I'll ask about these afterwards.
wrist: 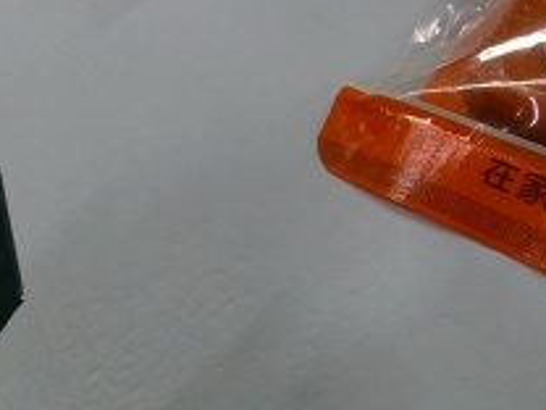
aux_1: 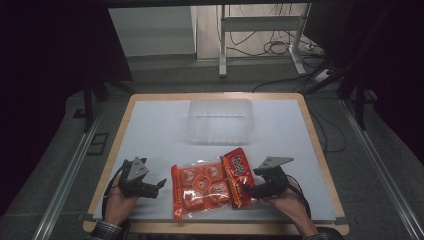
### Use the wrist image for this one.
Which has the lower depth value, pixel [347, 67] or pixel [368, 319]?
pixel [368, 319]

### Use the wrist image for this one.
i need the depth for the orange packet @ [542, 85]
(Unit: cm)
The depth is 14.3 cm.

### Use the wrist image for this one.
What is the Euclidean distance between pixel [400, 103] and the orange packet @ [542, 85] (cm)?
It's about 3.5 cm.

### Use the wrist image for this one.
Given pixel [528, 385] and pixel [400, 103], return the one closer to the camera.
Looks like pixel [528, 385].

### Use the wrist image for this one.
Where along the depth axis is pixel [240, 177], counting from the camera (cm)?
16.5 cm or so.

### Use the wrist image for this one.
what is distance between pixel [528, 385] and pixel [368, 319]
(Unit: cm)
Estimated: 3.6 cm.

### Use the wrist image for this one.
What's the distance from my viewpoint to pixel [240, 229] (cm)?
It's roughly 15.5 cm from the lens.

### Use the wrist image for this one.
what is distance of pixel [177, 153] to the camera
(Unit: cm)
It's roughly 17.3 cm from the lens.

